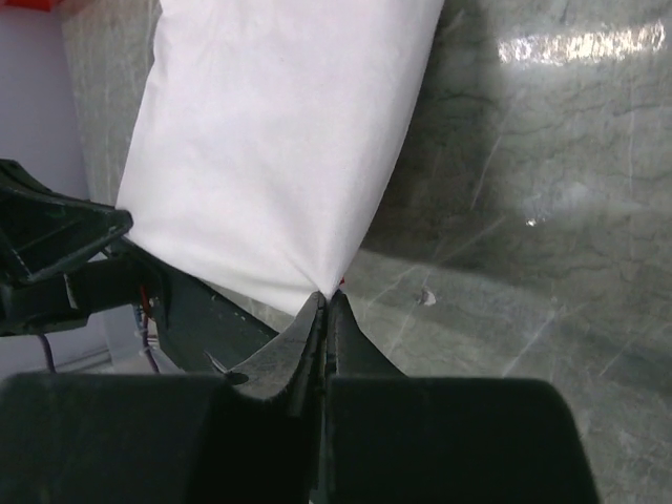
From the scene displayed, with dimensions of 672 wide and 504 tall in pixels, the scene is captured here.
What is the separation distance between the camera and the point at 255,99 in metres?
0.22

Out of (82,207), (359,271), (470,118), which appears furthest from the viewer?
(82,207)

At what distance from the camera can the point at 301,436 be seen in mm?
62

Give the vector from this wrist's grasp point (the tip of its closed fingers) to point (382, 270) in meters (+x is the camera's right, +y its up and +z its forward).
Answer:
(0.025, 0.008, 0.065)

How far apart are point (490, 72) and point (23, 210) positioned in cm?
33.0

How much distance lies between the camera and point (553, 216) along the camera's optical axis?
0.15 meters

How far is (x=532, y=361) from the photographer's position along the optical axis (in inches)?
6.45

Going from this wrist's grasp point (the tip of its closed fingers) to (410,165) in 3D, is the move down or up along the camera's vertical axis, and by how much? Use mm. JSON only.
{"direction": "up", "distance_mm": 57}

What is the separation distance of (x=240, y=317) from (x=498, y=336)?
0.23 m

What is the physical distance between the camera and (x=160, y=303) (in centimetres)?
47.0

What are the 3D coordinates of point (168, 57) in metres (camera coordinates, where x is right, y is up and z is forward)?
(-0.126, 0.138, 0.292)

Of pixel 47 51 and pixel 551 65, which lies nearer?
pixel 551 65

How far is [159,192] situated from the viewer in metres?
0.29

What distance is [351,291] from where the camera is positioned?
0.24m

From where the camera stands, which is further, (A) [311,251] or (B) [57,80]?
(B) [57,80]

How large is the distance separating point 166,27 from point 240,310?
8.68 inches

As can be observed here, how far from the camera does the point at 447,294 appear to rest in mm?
187

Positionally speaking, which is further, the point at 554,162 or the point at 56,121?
the point at 56,121

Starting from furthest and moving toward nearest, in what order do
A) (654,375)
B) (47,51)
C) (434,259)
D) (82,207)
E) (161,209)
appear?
(47,51) → (82,207) → (161,209) → (434,259) → (654,375)

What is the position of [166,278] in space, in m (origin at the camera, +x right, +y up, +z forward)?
(-0.195, -0.032, 0.451)

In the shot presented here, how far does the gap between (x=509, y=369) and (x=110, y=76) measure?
51.2 centimetres

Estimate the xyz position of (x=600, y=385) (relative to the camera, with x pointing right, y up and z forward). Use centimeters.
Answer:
(9.2, -4.9, 14.7)

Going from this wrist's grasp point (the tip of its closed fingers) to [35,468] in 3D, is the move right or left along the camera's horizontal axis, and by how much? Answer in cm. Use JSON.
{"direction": "left", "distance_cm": 1.7}

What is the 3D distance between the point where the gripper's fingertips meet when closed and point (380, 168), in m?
0.06

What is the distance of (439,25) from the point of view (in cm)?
16.3

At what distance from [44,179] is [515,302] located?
778 mm

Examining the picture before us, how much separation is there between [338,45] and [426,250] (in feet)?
0.32
